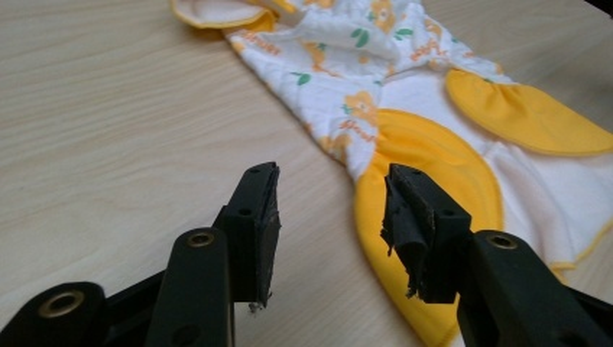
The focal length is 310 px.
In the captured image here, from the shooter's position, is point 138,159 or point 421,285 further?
point 138,159

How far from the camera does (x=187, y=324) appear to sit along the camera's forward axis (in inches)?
1.93

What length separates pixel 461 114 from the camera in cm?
23.3

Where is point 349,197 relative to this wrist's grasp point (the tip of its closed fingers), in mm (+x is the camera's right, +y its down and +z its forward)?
(14, 6, 61)

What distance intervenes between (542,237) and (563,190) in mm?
51

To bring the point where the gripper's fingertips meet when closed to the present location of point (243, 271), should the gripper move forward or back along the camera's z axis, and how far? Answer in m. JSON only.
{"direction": "back", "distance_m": 0.039}

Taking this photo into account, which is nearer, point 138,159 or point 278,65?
point 138,159

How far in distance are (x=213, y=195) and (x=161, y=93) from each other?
7.8cm

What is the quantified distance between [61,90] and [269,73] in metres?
0.119

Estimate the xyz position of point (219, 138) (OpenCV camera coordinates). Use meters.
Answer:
(-0.050, -0.020, 0.178)

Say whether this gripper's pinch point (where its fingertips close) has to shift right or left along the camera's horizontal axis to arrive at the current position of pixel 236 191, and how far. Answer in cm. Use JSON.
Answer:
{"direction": "left", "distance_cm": 2.8}

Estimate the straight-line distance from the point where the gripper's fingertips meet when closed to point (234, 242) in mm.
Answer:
49

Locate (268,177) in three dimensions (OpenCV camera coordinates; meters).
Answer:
(-0.011, 0.001, 0.093)

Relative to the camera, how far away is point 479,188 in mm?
182

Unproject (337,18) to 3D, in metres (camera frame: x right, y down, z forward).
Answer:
(0.022, -0.109, 0.219)

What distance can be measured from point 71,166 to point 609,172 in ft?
1.146

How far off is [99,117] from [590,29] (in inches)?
21.51

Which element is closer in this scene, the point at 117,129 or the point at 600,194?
the point at 117,129

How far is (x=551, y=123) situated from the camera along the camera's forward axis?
0.237m

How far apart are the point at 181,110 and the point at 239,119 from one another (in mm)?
34

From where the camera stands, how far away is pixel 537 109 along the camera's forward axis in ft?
0.800

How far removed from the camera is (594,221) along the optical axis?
0.674 ft

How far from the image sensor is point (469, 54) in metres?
0.271

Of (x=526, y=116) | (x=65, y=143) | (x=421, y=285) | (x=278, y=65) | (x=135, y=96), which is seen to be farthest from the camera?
(x=526, y=116)

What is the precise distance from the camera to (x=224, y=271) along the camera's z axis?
0.060 m

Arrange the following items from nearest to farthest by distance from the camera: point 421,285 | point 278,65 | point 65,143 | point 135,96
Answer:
point 421,285 < point 65,143 < point 135,96 < point 278,65

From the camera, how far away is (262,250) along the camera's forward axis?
0.075 metres
